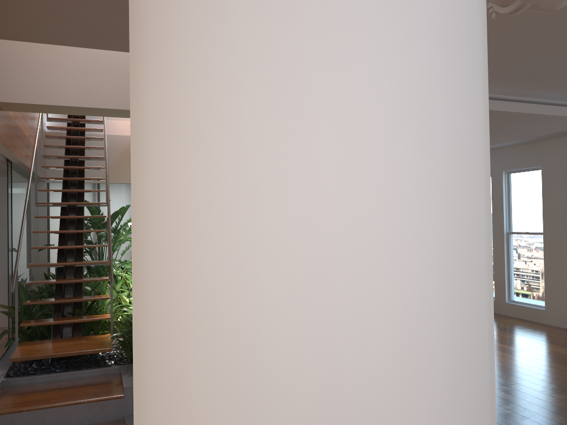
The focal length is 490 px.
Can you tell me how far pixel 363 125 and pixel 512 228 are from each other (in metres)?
8.46

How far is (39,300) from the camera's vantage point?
473 cm

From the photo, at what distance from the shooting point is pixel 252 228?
322mm

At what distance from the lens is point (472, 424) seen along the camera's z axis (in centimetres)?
36

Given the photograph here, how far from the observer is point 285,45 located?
0.32 meters

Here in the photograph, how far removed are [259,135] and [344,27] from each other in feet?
0.29

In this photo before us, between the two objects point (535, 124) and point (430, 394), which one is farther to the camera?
point (535, 124)

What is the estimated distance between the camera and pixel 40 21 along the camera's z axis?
272 centimetres

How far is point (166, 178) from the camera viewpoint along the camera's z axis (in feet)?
1.17

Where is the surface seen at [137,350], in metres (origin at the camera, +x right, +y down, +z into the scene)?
(-0.12, 0.11, 0.41)

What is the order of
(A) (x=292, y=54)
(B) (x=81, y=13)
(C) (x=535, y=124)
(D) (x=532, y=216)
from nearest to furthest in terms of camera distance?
(A) (x=292, y=54), (B) (x=81, y=13), (C) (x=535, y=124), (D) (x=532, y=216)

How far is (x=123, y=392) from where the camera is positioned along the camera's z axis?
3.70m

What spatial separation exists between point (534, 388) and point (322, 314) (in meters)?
5.03

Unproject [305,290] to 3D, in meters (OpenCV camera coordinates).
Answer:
(0.01, 0.05, 0.31)

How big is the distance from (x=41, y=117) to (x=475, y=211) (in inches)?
283

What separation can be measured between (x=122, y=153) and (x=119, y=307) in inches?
139

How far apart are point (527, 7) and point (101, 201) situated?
25.8 ft

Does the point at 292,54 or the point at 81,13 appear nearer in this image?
the point at 292,54

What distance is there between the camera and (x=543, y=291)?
735cm

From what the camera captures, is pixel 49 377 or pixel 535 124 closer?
pixel 49 377

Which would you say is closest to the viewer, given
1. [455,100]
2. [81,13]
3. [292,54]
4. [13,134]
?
[292,54]

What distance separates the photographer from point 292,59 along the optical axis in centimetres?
32

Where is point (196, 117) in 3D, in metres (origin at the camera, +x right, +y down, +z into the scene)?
(-0.06, -0.07, 0.34)
